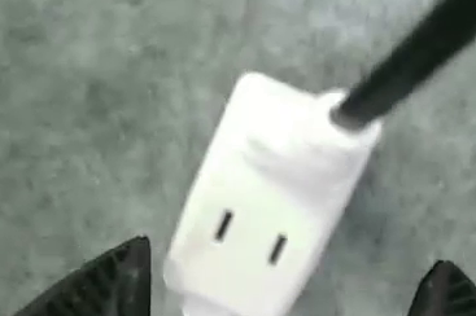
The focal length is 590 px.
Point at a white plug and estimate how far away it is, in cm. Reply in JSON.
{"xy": [280, 171], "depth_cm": 12.2}
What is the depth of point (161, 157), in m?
0.152
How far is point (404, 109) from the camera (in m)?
0.147
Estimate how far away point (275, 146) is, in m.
0.121
